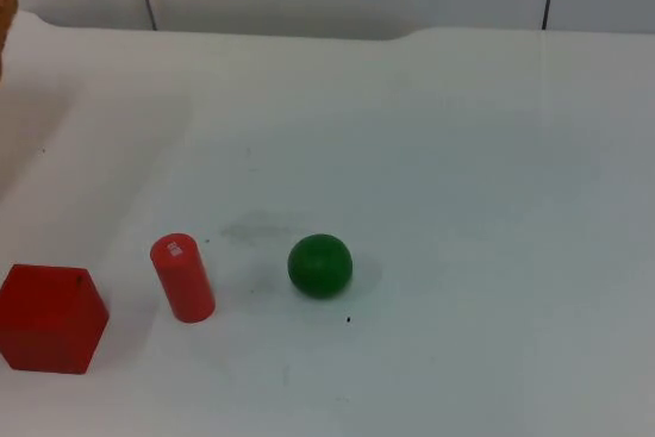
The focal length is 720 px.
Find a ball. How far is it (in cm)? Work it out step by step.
Location: (320, 263)
Edges: (287, 266), (353, 266)
Span in pixels = 353 - 287 = 66 px
Real span ≈ 4.5 cm
Distance from the camera = focal length · real span / span in pixels = 720 · 4.5 / 66 = 49.1 cm
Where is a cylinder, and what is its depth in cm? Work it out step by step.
Location: (182, 278)
Edges: (163, 286), (205, 269)
Span in pixels = √((205 - 163)² + (286 - 269)²) = 45 px
Real span ≈ 2.8 cm
Distance from the camera = focal length · real span / span in pixels = 720 · 2.8 / 45 = 44.8 cm
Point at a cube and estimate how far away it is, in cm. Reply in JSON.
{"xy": [49, 318], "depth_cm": 44.2}
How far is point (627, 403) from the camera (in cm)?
45.0
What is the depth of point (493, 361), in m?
0.472
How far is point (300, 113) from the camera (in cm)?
64.9
